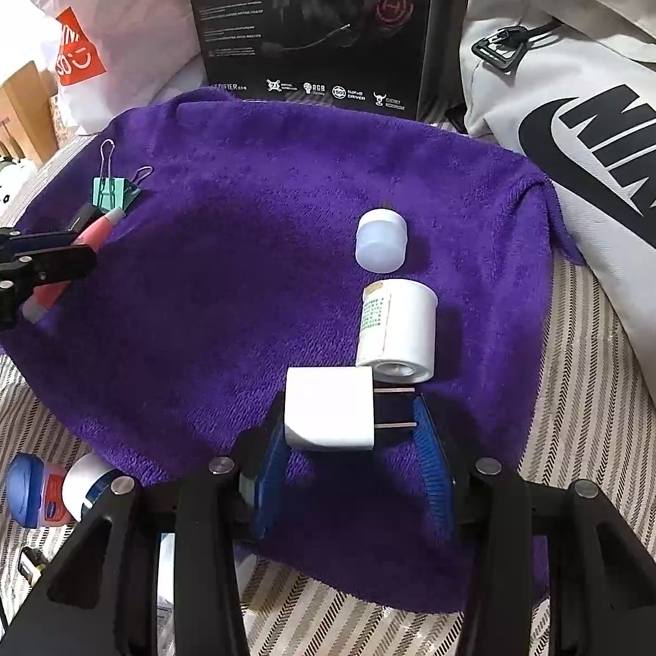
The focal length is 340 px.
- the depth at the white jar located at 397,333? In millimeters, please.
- 113 mm
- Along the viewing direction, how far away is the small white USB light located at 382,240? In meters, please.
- 0.141 m
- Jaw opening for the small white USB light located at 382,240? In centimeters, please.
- 2.3 cm
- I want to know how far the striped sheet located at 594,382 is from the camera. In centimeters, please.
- 13.4 cm
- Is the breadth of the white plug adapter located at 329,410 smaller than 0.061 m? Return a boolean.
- true
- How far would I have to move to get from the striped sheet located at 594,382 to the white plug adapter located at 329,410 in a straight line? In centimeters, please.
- 13.1 cm
